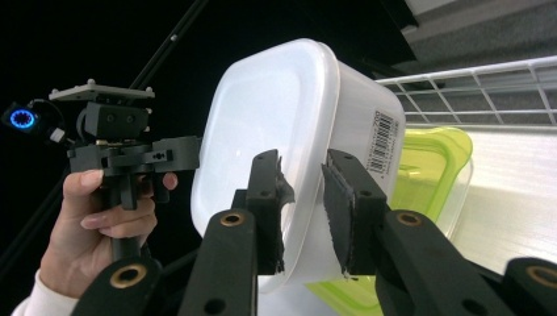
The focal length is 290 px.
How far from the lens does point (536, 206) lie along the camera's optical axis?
14.9 cm

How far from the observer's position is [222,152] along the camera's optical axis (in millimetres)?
195

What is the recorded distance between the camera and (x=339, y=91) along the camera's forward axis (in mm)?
111

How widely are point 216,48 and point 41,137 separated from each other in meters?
0.685

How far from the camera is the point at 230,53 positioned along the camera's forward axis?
119.6 centimetres

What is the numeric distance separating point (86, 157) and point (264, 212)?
0.220m

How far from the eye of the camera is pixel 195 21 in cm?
109.6

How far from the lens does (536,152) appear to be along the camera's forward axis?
6.37 inches

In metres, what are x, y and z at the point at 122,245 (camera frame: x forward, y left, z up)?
(0.257, 0.141, -0.080)

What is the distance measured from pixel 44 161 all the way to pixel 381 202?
117.8 cm

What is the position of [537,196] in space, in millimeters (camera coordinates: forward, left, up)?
(151, -138, -21)

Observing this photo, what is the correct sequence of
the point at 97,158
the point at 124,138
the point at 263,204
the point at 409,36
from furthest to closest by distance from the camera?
the point at 409,36, the point at 124,138, the point at 97,158, the point at 263,204

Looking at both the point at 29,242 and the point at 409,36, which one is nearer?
the point at 29,242

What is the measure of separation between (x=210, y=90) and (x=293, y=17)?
509 mm

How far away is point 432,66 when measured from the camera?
1.433 meters

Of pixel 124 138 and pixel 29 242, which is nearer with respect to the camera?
pixel 124 138

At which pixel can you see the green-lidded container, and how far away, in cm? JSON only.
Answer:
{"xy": [434, 163], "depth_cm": 15.9}

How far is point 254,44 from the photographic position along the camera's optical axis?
4.067 ft

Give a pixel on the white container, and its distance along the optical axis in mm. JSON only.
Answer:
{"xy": [289, 112], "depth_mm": 123}
